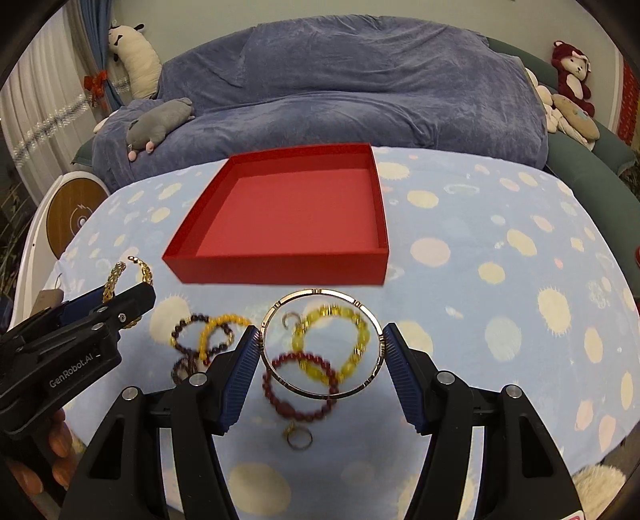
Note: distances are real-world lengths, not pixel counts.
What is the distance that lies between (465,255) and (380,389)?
0.182m

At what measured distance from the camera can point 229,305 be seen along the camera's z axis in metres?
0.248

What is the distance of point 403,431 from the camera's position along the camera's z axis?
0.508 feet

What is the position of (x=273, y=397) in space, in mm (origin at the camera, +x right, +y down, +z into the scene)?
(-40, 107, 184)

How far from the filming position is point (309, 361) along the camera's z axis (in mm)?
199

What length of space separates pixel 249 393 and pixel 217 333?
0.239ft

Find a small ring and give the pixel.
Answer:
(300,438)

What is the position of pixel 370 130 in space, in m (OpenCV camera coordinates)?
(0.176, -0.496, 0.775)

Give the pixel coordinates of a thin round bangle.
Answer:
(321, 344)

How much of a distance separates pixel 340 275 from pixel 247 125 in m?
0.882

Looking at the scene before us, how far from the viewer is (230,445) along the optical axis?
157 mm

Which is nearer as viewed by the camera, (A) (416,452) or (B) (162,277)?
(A) (416,452)

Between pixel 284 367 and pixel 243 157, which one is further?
pixel 243 157

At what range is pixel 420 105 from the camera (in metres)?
0.796

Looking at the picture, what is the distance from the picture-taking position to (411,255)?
26.4 cm

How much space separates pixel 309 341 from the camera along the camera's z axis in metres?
0.216

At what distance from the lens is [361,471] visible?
0.138 metres

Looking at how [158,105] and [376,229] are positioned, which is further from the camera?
[158,105]

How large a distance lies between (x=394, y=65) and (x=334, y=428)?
1.367 meters
